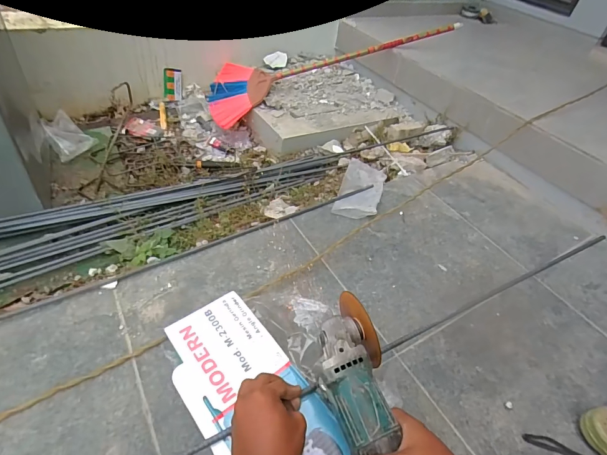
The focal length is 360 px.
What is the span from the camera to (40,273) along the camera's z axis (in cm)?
74.4

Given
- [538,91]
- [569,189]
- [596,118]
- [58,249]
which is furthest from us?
[538,91]

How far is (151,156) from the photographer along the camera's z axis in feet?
3.524

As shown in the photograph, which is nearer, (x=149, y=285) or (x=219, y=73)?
(x=149, y=285)

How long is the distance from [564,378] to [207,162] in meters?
0.947

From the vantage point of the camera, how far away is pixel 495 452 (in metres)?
0.539

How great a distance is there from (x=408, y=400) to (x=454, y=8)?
1.759 metres

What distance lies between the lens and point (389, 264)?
780 millimetres

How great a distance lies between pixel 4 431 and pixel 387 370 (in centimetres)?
57.2

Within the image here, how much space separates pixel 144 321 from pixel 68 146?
2.239 feet

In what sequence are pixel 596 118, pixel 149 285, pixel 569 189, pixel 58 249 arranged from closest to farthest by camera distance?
1. pixel 149 285
2. pixel 58 249
3. pixel 569 189
4. pixel 596 118

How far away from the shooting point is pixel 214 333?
51.7 cm

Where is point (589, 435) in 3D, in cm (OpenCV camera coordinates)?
(43.6, 31.8, 54.9)

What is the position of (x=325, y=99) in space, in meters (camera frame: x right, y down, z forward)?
(0.074, -0.444, 1.246)

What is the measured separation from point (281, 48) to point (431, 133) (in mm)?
657

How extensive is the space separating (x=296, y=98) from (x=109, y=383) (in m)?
0.994

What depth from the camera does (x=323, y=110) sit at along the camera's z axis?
1.193 meters

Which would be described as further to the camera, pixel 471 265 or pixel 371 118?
pixel 371 118

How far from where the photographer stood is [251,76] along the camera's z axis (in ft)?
4.058

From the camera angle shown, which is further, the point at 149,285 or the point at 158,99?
the point at 158,99

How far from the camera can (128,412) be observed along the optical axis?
21.25 inches

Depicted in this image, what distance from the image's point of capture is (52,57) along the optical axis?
1058 millimetres

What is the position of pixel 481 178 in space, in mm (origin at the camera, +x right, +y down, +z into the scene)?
(511, -140, 1032)
